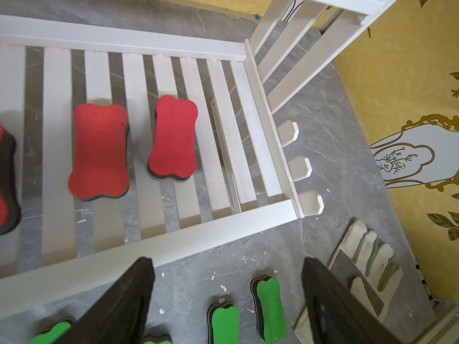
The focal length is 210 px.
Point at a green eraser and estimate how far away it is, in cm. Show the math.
Pixel: (265, 287)
Endpoints: (256, 312), (282, 307)
Size in the image = √((282 - 256)² + (312 - 307)²) = 26 px
True size ≈ 3.8 cm
Depth = focal length × true size / size in the image = 210 × 3.8 / 26 = 30.7 cm
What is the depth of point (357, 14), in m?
0.144
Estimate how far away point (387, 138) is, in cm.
56.2
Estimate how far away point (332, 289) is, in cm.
7.3
